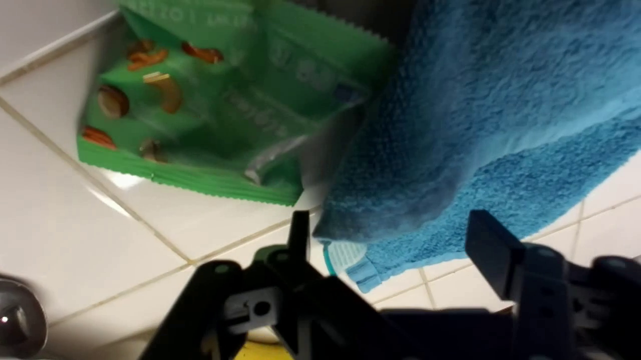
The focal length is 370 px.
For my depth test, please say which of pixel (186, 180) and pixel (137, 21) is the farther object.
pixel (186, 180)
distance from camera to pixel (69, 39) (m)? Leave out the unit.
0.115
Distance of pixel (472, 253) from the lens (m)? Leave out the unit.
0.158
